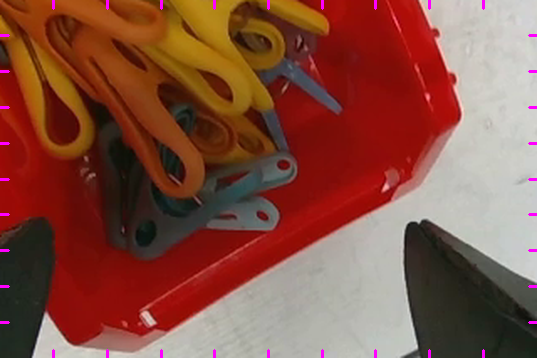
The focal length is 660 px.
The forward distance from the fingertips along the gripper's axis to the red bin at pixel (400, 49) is 53 mm.
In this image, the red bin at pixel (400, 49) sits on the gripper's right.
